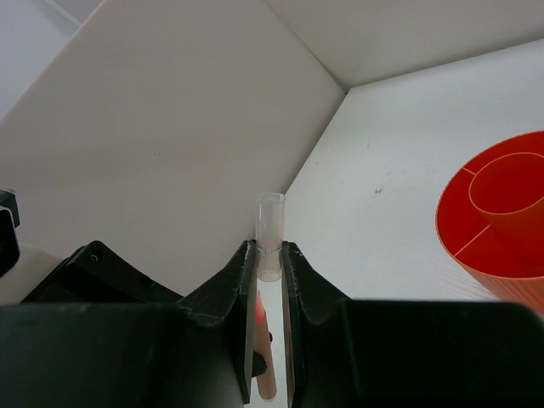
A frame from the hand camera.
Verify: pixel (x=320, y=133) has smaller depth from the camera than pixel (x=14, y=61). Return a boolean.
true
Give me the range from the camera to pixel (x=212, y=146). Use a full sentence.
Pixel (x=212, y=146) has a depth from the camera of 74 cm.
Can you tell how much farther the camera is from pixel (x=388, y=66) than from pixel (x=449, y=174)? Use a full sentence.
The range offset of pixel (x=388, y=66) beyond pixel (x=449, y=174) is 24 cm.
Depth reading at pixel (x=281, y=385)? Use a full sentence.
The camera sees pixel (x=281, y=385) at a depth of 48 cm.
